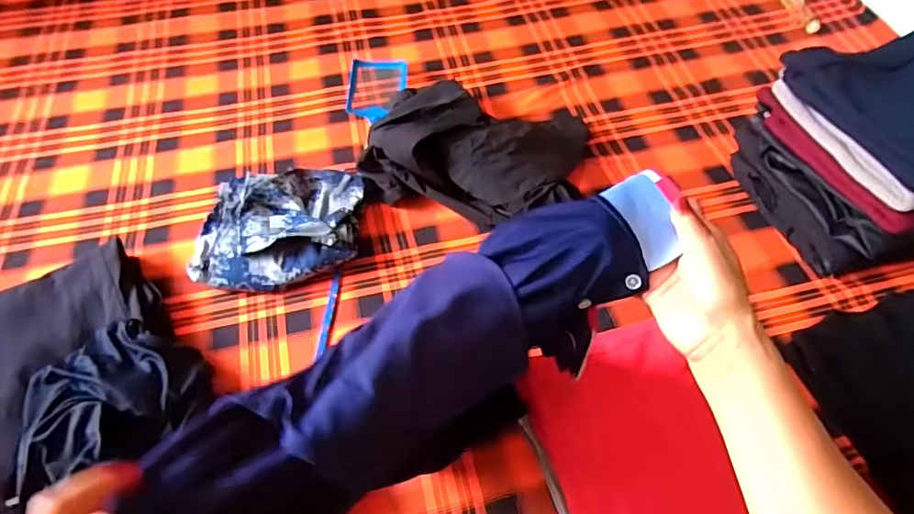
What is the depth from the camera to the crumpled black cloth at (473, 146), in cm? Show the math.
Edge pixels: (368, 135), (581, 193)
True span across the line of sight ≈ 42.2 cm
Apparent span = √((581 - 368)² + (193 - 135)²) = 221 px
Focal length ≈ 530 px
Depth = focal length · true span / apparent span = 530 · 42.2 / 221 = 101.2 cm
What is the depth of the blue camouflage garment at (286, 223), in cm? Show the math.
Edge pixels: (198, 235), (358, 235)
True span across the line of sight ≈ 28.6 cm
Apparent span = 358 - 198 = 160 px
Depth = focal length · true span / apparent span = 530 · 28.6 / 160 = 94.7 cm
